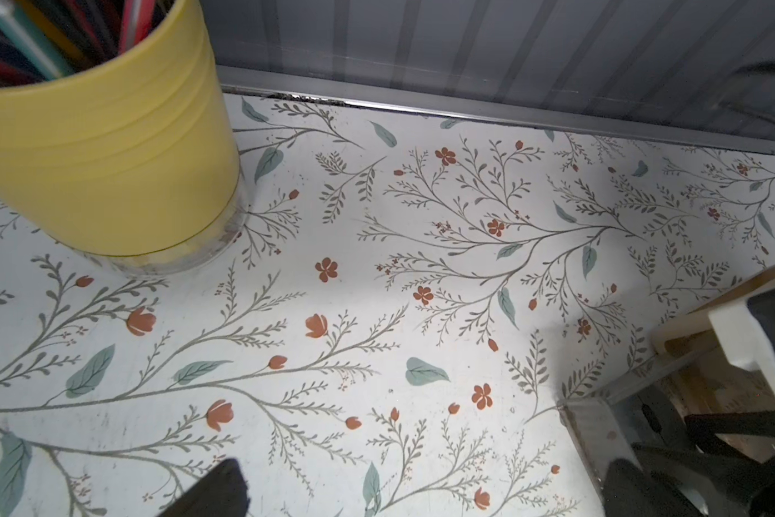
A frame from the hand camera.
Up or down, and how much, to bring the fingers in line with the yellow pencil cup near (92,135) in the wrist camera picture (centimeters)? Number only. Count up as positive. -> 6.7
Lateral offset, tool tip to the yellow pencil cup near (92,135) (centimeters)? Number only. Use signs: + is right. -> -11.4
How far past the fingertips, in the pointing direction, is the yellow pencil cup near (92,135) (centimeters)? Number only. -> 7.1
